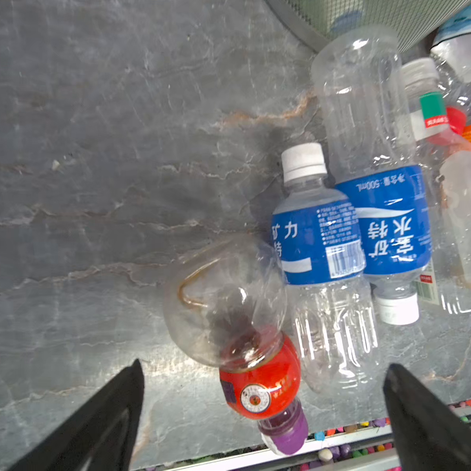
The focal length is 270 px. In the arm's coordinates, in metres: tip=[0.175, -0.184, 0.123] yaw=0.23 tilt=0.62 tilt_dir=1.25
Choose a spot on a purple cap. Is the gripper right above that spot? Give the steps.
Purple cap: at (290, 438)
Spot straight below the gripper: (200, 311)
Error right in the image ≈ 0.053 m
Error up in the image ≈ -0.074 m
Image right, in the arm's axes = (cos(yaw), sin(yaw)) = (cos(0.23), sin(0.23)) = (0.974, 0.228)
Image up, in the arm's axes = (-sin(yaw), cos(yaw)) = (-0.228, 0.974)
Move = error right × image right + error up × image up = 0.053 × (0.974, 0.228) + (-0.074) × (-0.228, 0.974) = (0.068, -0.060) m
Target = tip + move = (0.175, -0.184) + (0.068, -0.060) = (0.243, -0.244) m
Distance to move = √(0.068² + (-0.060)²) = 0.091 m
Lined up (within 0.02 m)? 0.091 ≥ 0.02, so no
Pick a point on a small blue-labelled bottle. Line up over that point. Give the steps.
Small blue-labelled bottle: at (318, 244)
Spot straight below the gripper: (200, 311)
Error right in the image ≈ 0.062 m
Error up in the image ≈ 0.047 m
Image right, in the arm's axes = (cos(yaw), sin(yaw)) = (cos(0.23), sin(0.23)) = (0.974, 0.228)
Image up, in the arm's axes = (-sin(yaw), cos(yaw)) = (-0.228, 0.974)
Move = error right × image right + error up × image up = 0.062 × (0.974, 0.228) + 0.047 × (-0.228, 0.974) = (0.050, 0.060) m
Target = tip + move = (0.175, -0.184) + (0.050, 0.060) = (0.225, -0.124) m
Distance to move = √(0.050² + 0.060²) = 0.078 m
Lined up to begin with (within 0.02 m)? 0.078 ≥ 0.02, so no
